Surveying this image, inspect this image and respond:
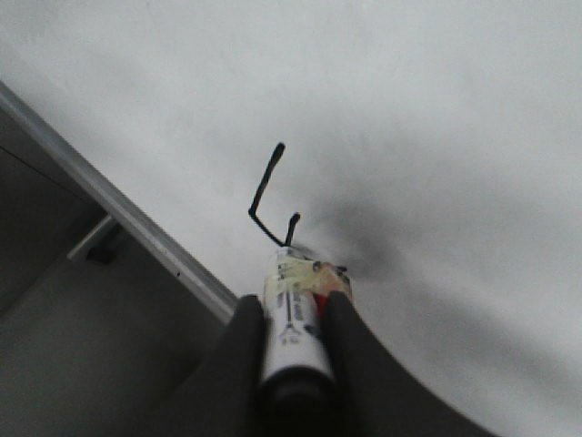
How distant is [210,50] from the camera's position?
0.193m

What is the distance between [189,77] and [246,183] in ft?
0.181

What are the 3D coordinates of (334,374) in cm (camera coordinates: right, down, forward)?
(0.8, 3.2, 8.6)

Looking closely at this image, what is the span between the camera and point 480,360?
163 mm

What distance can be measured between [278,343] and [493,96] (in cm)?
9.7

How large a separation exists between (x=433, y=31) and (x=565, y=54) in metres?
0.037

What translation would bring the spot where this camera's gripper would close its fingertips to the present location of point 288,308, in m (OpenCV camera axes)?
(-0.002, -0.009, -0.015)

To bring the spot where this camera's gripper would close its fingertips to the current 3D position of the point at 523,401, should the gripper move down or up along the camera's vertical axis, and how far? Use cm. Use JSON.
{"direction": "down", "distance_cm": 3.6}

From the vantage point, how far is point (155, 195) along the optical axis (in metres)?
0.249

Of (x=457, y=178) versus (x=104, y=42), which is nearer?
(x=457, y=178)

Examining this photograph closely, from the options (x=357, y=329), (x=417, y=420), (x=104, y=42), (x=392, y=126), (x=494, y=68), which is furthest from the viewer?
(x=104, y=42)

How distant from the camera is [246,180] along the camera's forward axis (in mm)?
204

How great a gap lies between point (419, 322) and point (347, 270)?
0.035 meters

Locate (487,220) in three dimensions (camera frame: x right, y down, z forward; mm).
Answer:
(63, 4, 146)

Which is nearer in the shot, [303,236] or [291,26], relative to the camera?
[291,26]

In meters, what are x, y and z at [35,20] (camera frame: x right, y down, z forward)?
(-0.157, -0.114, 0.272)

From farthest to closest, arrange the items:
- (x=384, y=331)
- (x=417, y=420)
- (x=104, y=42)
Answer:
(x=104, y=42)
(x=384, y=331)
(x=417, y=420)

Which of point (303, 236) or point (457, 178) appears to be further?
point (303, 236)

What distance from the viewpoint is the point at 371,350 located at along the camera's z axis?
85 mm

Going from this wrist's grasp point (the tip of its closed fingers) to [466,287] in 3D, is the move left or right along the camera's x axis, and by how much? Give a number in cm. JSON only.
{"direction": "right", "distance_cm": 6.0}

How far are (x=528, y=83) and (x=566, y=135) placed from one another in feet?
0.058

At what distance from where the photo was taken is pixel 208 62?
0.196 metres

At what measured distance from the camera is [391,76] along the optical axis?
0.150 m

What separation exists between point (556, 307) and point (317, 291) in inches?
3.19

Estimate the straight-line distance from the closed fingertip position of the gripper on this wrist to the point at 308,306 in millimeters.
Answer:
16

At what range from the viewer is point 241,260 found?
0.734 ft

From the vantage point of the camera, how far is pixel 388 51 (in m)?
0.148
